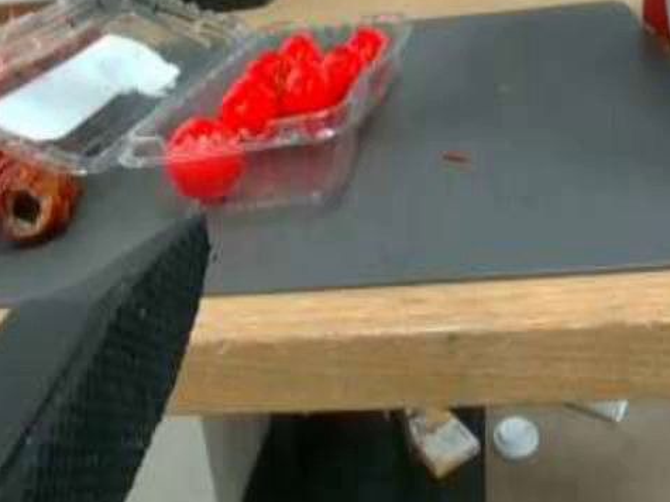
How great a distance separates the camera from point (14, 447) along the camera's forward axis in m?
0.078

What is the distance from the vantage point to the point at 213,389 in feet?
0.807

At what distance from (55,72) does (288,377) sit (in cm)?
21.8

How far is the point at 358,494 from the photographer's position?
1.266 meters

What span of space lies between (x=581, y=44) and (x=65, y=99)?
1.065 feet

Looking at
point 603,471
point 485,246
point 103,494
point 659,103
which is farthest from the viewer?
point 603,471

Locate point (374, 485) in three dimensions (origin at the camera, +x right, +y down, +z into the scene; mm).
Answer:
(77, 319, 1269)

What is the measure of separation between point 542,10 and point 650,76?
21.2 cm

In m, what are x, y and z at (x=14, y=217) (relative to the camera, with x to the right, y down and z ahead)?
(-0.134, -0.011, 0.312)

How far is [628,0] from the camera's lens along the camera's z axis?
1.855 ft

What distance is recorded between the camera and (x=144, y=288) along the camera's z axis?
0.104m

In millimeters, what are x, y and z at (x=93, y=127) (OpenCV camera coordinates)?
(-115, -46, 352)

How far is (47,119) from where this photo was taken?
34.6 centimetres

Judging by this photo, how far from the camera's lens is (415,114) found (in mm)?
391

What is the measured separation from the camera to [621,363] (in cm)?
20.9

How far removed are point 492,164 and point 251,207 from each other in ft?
0.368

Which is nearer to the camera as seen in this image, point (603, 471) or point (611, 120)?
point (611, 120)

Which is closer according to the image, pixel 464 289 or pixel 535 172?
pixel 464 289

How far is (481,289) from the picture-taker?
9.22 inches

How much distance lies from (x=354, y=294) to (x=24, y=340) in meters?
0.162

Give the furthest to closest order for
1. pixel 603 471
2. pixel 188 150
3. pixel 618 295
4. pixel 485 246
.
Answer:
pixel 603 471 > pixel 188 150 > pixel 485 246 > pixel 618 295

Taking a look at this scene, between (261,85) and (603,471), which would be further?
(603,471)

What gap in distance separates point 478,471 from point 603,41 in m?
0.883
